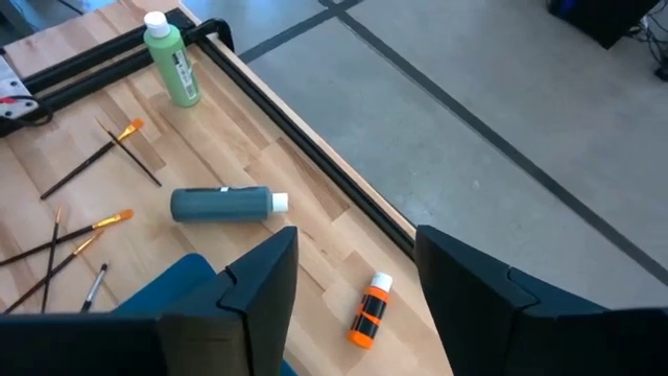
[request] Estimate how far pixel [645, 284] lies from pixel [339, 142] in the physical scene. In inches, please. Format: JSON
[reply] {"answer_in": 58.6}
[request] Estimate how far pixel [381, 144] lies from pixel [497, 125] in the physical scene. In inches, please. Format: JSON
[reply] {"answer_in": 25.8}
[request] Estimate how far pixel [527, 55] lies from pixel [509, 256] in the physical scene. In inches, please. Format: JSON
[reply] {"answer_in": 51.8}
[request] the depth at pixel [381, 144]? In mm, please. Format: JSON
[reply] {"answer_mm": 1660}
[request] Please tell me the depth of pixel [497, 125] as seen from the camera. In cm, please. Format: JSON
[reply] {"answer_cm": 178.9}
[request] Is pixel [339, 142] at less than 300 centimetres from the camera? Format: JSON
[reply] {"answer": true}
